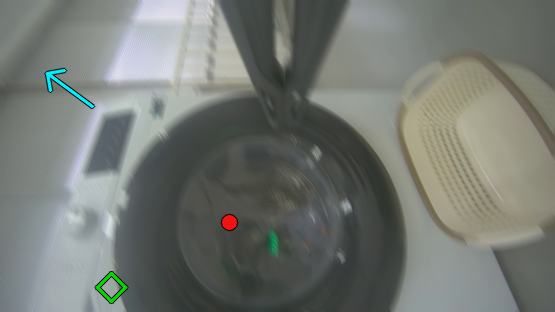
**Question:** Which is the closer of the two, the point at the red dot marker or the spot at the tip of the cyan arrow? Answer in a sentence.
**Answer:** The closer one is the point at the red dot marker.

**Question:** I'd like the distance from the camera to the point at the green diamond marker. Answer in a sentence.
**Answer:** I'd say 30.7 centimeters.

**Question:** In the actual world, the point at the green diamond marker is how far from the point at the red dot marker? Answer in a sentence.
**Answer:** It's about 20.1 centimeters.

